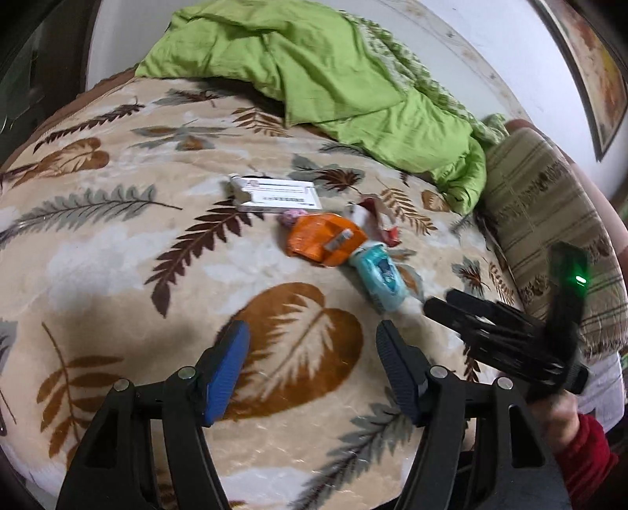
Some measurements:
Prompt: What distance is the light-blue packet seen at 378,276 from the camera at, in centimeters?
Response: Approximately 26.2 centimeters.

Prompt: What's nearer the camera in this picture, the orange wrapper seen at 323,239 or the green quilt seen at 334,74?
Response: The orange wrapper.

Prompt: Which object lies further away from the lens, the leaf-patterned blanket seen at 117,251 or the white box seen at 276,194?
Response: The white box.

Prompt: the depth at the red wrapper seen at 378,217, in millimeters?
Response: Approximately 286 millimeters.

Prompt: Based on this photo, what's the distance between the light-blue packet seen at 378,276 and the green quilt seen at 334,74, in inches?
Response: Approximately 17.8 inches.

